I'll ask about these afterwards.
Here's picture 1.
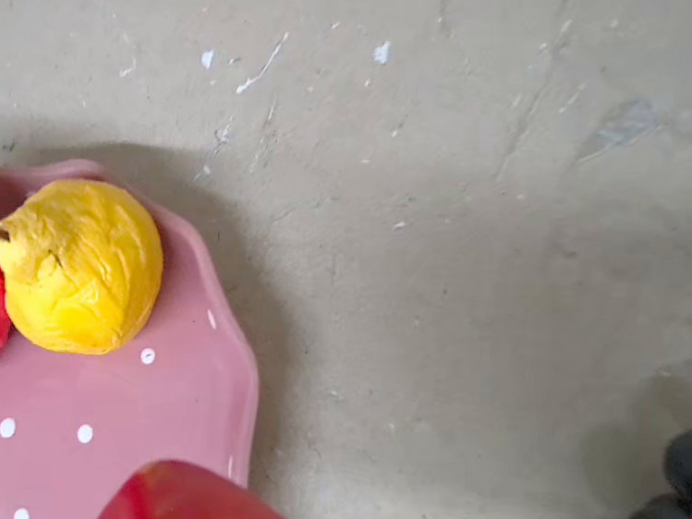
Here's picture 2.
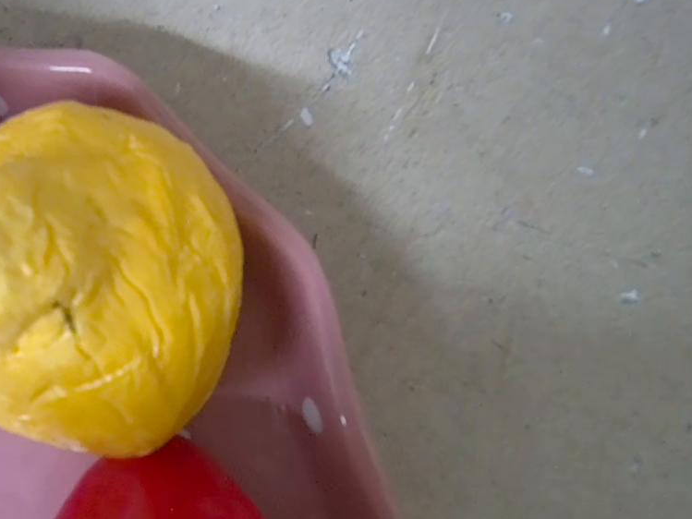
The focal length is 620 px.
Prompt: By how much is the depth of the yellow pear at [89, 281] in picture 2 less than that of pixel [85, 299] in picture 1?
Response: 10.2 centimetres.

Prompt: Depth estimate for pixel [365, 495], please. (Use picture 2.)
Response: 11.1 centimetres.

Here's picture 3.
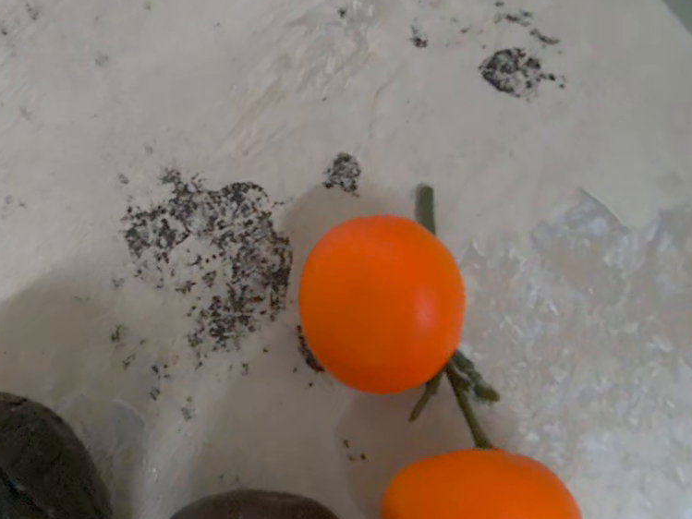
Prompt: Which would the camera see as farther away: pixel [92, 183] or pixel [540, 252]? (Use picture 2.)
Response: Pixel [540, 252].

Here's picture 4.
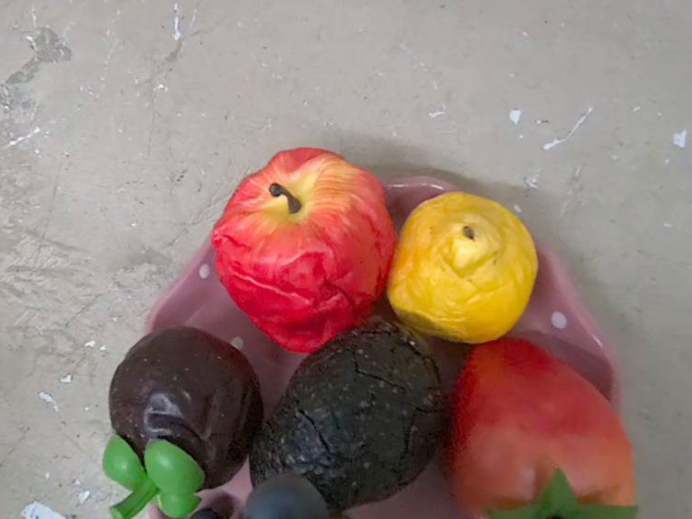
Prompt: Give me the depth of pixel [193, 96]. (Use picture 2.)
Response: 14.6 centimetres.

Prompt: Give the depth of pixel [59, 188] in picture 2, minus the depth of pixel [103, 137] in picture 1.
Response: -17.8 centimetres.

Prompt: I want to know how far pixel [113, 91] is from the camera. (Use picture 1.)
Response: 26.2 centimetres.

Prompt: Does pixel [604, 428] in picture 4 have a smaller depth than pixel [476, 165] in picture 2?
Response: No.

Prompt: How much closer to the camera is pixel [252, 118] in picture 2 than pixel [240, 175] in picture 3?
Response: 5.0 centimetres.

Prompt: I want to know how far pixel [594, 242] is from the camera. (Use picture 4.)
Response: 31.0 centimetres.

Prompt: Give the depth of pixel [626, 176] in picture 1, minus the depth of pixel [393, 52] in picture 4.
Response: -12.7 centimetres.

